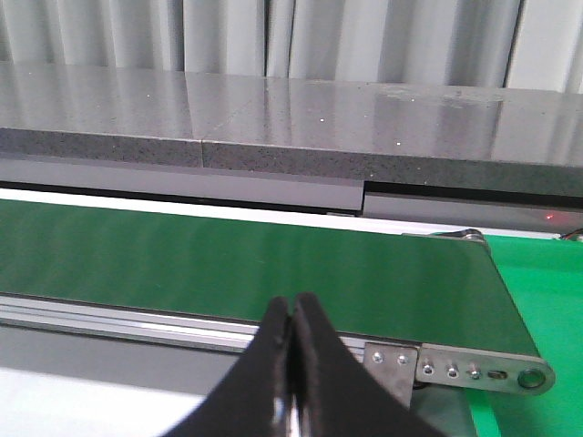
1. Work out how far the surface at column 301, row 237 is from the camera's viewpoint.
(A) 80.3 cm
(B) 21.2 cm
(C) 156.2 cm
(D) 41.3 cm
(D)
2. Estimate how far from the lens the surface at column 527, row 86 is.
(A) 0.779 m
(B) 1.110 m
(B)
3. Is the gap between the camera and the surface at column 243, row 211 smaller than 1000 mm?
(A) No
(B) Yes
(B)
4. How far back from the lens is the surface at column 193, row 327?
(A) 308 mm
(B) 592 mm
(A)
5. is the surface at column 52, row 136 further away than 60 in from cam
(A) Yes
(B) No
(B)
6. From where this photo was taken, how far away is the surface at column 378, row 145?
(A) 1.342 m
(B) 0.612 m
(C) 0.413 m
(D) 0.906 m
(B)
